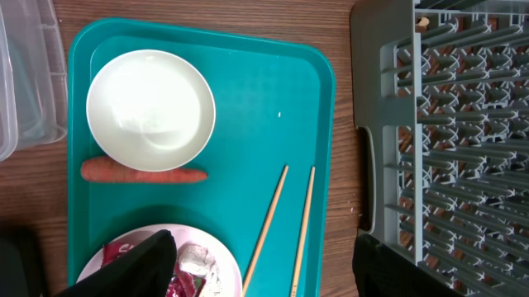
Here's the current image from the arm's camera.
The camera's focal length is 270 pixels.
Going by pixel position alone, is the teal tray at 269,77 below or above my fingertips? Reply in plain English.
In the picture, the teal tray at 269,77 is above the fingertips.

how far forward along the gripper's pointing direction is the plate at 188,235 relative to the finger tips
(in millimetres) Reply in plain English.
Ignoring sideways offset, the plate at 188,235 is ahead of the fingertips along the gripper's pointing direction by 166 millimetres.

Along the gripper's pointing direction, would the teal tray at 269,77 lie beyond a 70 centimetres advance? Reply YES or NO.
NO

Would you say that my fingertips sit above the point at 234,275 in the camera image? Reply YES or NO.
YES.

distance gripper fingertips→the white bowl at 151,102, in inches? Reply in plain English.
From the end effector fingertips to the white bowl at 151,102 it is 9.9 inches.

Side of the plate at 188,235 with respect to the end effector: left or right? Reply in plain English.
With the gripper as reference, the plate at 188,235 sits to the left.

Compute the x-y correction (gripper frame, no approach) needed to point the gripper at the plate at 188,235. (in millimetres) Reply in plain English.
To center the plate at 188,235 on the tool axis, the gripper moves 90 millimetres to the left and 157 millimetres down.

